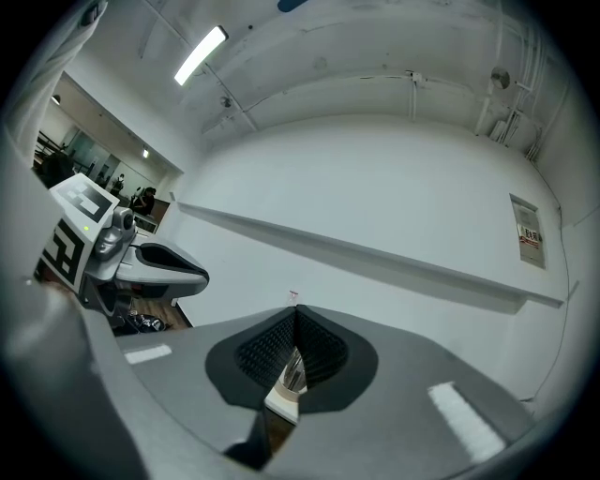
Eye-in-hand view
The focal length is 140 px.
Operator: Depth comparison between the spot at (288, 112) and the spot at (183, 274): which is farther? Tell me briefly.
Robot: It's the spot at (288, 112).
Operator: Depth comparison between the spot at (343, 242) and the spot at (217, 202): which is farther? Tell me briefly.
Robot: It's the spot at (217, 202).
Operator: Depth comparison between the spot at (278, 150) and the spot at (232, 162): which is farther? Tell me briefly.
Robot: It's the spot at (232, 162).
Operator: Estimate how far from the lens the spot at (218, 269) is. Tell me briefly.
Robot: Close to 4.5ft.
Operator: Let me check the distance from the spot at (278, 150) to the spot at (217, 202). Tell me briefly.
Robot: Close to 3.2ft.
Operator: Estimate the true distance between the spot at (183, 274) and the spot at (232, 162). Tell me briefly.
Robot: That's roughly 6.9ft.
